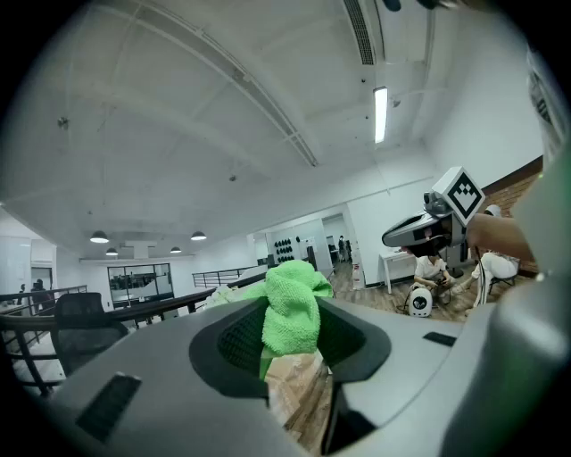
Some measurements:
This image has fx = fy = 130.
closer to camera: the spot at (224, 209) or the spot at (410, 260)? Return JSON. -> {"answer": "spot at (410, 260)"}
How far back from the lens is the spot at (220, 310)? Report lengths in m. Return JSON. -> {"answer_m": 0.08}
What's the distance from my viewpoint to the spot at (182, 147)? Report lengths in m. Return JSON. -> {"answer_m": 2.08}
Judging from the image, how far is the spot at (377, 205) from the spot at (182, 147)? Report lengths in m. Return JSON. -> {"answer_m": 4.55}
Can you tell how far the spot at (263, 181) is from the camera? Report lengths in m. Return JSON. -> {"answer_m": 4.03}
